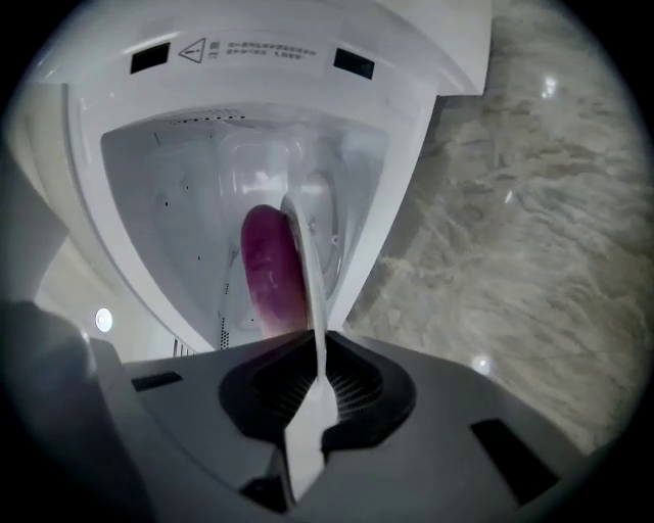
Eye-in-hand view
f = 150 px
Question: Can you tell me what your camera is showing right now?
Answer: My gripper is at a purple, eggplant-like object in a white basin-like compartment with a warning label on its rim, next to a shiny grey marbled surface.

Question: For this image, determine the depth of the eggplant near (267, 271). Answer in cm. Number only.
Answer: 11.6

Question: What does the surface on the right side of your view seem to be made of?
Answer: Polished marble or marble-look tile

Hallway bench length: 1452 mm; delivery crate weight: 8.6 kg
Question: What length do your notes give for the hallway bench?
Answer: 1452 mm

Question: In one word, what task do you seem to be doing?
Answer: Grasping

